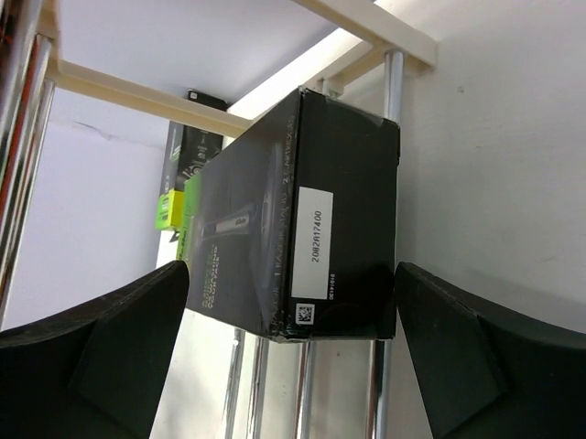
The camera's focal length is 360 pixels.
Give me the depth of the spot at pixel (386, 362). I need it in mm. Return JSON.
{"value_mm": 160}
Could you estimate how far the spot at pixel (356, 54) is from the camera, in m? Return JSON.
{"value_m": 0.205}
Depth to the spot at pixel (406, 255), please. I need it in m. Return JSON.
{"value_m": 0.191}
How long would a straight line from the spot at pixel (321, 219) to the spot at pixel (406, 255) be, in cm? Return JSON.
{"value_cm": 7.5}
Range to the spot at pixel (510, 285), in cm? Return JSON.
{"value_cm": 14.4}
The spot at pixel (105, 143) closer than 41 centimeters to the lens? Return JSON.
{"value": false}
